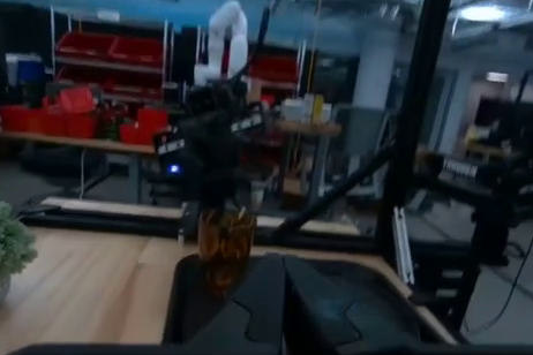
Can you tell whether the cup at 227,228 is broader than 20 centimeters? no
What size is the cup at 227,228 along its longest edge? Best guess, 12.7 centimeters.
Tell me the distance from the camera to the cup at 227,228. 55.1 centimeters, roughly.
